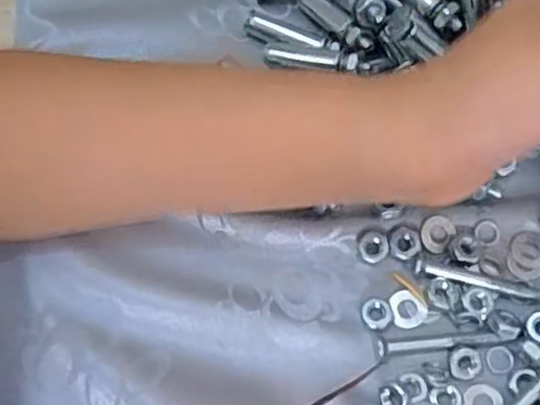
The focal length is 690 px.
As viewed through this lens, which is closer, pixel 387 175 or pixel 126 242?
pixel 387 175

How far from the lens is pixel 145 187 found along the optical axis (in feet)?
0.905

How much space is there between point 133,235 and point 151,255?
1.3 centimetres

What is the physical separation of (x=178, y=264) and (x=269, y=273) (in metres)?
0.041

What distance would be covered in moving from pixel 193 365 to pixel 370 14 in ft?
0.578

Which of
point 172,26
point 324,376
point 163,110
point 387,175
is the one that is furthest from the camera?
point 172,26

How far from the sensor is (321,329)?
11.58 inches

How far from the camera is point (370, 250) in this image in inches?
11.95

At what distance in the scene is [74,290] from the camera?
0.302 meters

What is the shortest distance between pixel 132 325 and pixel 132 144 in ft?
0.263

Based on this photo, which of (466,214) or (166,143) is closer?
(166,143)

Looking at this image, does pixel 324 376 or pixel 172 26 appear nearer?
pixel 324 376

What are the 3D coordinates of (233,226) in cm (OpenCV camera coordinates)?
(-1.6, 1.1, 31.0)

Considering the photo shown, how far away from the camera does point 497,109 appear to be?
0.203 m

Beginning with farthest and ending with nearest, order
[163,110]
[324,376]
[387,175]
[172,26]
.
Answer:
[172,26], [324,376], [163,110], [387,175]

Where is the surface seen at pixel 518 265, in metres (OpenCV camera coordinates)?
(0.109, 0.028, 0.305)

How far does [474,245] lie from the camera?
0.303 metres

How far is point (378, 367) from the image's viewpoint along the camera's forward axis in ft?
0.941

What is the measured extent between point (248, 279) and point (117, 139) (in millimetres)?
85

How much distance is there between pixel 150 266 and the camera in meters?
0.306

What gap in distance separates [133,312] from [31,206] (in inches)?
2.41

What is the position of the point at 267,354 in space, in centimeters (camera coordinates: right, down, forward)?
(-0.1, 6.3, 28.7)

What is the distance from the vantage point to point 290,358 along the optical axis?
0.287 metres
